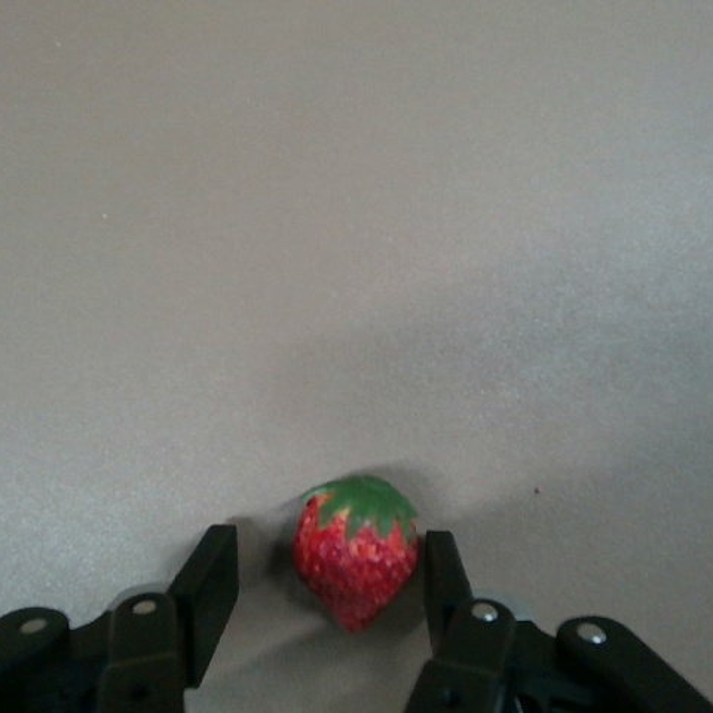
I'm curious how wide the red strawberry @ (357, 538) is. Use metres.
I'd estimate 0.033 m.
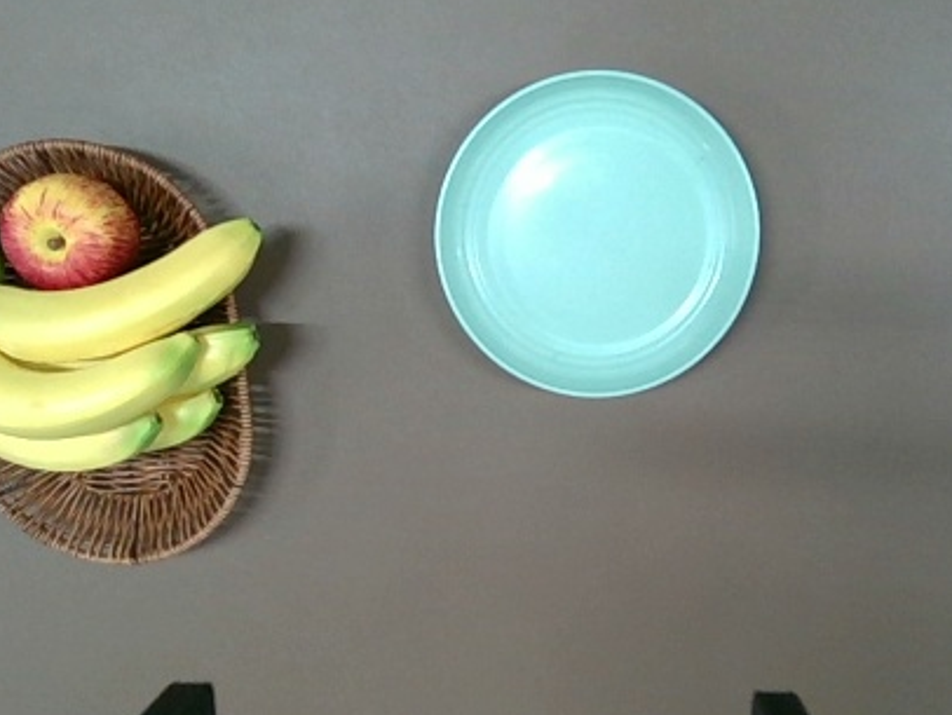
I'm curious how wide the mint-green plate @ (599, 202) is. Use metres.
I'd estimate 0.199 m.
